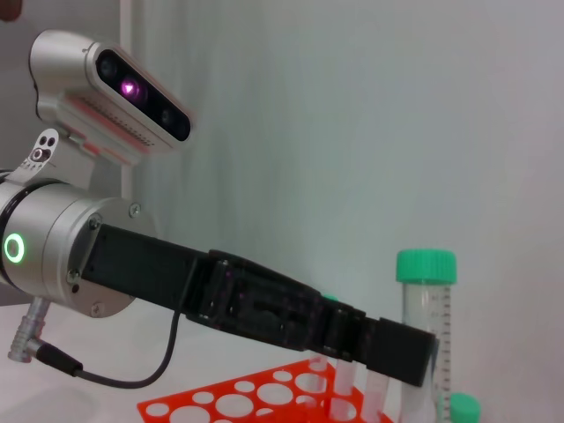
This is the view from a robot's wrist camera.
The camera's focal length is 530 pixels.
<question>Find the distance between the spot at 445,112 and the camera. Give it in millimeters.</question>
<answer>The spot at 445,112 is at a depth of 460 millimeters.</answer>
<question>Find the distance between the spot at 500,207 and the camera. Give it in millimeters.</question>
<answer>The spot at 500,207 is at a depth of 418 millimeters.</answer>
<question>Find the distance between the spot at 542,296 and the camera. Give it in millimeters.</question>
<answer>The spot at 542,296 is at a depth of 392 millimeters.</answer>
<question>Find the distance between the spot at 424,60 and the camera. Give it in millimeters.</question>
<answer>The spot at 424,60 is at a depth of 478 millimeters.</answer>
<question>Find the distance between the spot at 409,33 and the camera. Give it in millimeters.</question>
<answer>The spot at 409,33 is at a depth of 493 millimeters.</answer>
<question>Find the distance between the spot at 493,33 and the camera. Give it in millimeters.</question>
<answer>The spot at 493,33 is at a depth of 419 millimeters.</answer>
